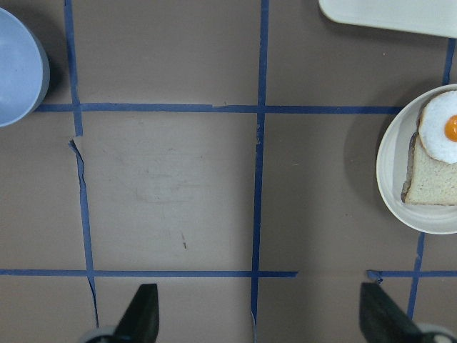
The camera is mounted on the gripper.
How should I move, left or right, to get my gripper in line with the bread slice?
Confirmed: right.

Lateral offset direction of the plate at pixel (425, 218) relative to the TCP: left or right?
It's right for the plate at pixel (425, 218).

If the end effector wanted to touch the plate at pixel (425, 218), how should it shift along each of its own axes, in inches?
You'd move 10.1 inches right, 1.6 inches down and 11.8 inches forward.

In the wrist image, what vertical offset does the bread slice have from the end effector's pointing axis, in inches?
Looks like 0.4 inches up.

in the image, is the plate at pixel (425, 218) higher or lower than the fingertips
The plate at pixel (425, 218) is higher in the image.

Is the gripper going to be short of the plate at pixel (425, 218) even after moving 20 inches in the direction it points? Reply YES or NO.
NO

